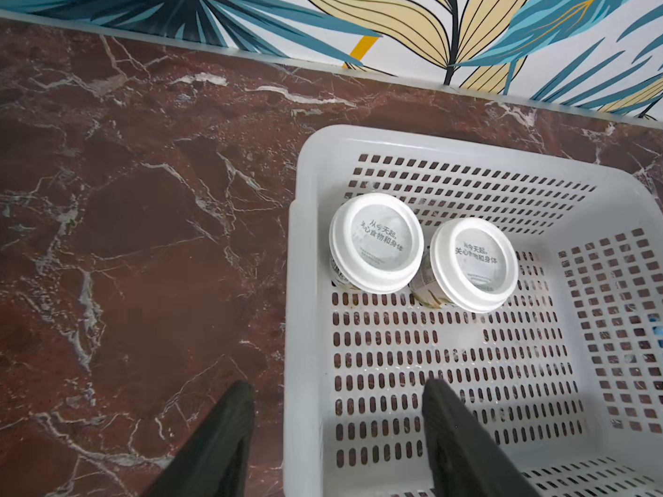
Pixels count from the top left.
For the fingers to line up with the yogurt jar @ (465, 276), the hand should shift 9.9 centimetres right.
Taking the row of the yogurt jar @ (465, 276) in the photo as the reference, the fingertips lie below it.
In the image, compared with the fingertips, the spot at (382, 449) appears lower.
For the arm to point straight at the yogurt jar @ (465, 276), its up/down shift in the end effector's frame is 6.4 centimetres down.
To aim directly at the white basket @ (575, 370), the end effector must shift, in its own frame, down.
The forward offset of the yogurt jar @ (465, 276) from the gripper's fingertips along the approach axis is 13.6 centimetres.
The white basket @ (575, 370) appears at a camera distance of 32.5 centimetres.
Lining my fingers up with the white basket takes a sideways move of 24.5 centimetres right.
